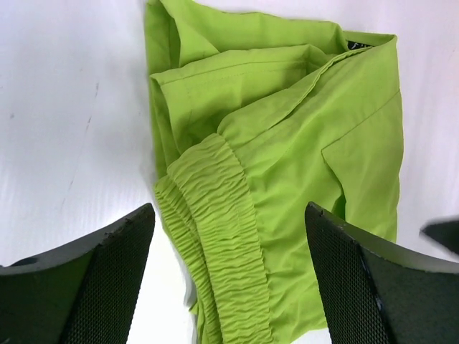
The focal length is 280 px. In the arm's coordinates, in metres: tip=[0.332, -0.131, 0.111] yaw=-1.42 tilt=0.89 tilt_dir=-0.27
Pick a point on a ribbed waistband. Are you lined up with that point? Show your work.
Ribbed waistband: at (203, 195)
Spot straight below the gripper: (199, 196)
Gap right in the image ≈ 0.002 m
Gap up in the image ≈ 0.001 m
Image right, in the arm's axes = (cos(yaw), sin(yaw)) = (cos(-1.42), sin(-1.42)) = (0.150, -0.989)
Image up, in the arm's axes = (-sin(yaw), cos(yaw)) = (0.989, 0.150)
Move = gap right · image right + gap up · image up = 0.002 · (0.150, -0.989) + 0.001 · (0.989, 0.150) = (0.001, -0.002) m
Target = tip + move = (0.332, -0.131) + (0.001, -0.002) = (0.333, -0.133) m
Length of the move = √(0.001² + (-0.002)²) = 0.002 m
Lined up (within 0.02 m)? 0.002 < 0.02, so yes
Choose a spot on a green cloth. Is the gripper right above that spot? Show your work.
Green cloth: at (275, 118)
Spot straight below the gripper: (199, 196)
Gap right in the image ≈ 0.057 m
Gap up in the image ≈ 0.052 m
Image right, in the arm's axes = (cos(yaw), sin(yaw)) = (cos(-1.42), sin(-1.42)) = (0.150, -0.989)
Image up, in the arm's axes = (-sin(yaw), cos(yaw)) = (0.989, 0.150)
Move = gap right · image right + gap up · image up = 0.057 · (0.150, -0.989) + 0.052 · (0.989, 0.150) = (0.060, -0.049) m
Target = tip + move = (0.332, -0.131) + (0.060, -0.049) = (0.392, -0.180) m
Length of the move = √(0.060² + (-0.049)²) = 0.077 m
Lined up (within 0.02 m)? 0.077 ≥ 0.02, so no
